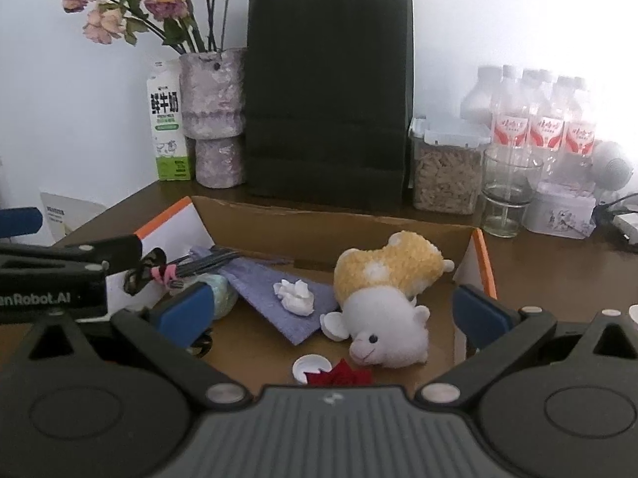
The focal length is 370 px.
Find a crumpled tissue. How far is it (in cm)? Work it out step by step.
Position in the image: (293, 294)
Edge pixels: (282, 305), (309, 289)
Apparent size = √((309 − 282)² + (305 − 289)²) = 31 px
Actual size ≈ 2.8 cm
Depth = focal length × actual size ÷ apparent size = 370 × 2.8 ÷ 31 = 33.4 cm
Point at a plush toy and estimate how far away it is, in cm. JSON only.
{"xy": [386, 299], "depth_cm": 28.4}
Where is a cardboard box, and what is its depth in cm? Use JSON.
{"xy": [334, 225], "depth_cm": 38.6}
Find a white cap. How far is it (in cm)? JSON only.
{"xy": [309, 366], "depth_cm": 26.8}
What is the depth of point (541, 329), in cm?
7.3
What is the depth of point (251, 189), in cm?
61.3
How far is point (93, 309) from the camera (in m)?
0.114
